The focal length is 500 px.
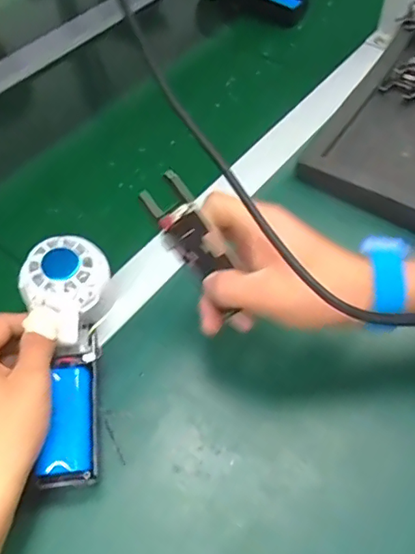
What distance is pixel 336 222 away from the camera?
486 mm

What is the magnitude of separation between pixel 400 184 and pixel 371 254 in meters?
0.18

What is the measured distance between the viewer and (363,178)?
0.46m

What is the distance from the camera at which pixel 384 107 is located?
20.59 inches

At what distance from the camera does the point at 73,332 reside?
0.36 m

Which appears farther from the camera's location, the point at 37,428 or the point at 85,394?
the point at 85,394

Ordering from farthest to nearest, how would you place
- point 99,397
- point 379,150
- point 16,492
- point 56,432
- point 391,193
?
point 379,150 → point 391,193 → point 99,397 → point 56,432 → point 16,492

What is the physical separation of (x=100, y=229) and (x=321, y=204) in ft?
0.70

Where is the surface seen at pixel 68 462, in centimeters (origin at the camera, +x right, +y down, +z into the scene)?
(-8.9, 11.8, 32.8)

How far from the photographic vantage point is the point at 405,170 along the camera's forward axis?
1.579 ft

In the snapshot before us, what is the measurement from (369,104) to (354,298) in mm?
304

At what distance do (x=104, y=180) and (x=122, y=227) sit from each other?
0.07 meters

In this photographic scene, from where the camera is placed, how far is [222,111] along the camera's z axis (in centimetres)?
56.5

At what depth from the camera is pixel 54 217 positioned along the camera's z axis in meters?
0.49

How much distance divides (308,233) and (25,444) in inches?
8.50

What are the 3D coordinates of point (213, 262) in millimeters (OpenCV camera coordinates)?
(4, -10, 329)

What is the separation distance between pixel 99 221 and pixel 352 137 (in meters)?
0.27

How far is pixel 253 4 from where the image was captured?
0.67m

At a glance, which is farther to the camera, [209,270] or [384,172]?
[384,172]

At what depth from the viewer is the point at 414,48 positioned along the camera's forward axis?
0.57 meters

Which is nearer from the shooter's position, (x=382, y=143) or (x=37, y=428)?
(x=37, y=428)

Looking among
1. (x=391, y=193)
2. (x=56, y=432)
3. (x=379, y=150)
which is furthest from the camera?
(x=379, y=150)

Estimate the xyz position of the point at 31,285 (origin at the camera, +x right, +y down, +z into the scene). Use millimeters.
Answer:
(-125, 6, 360)
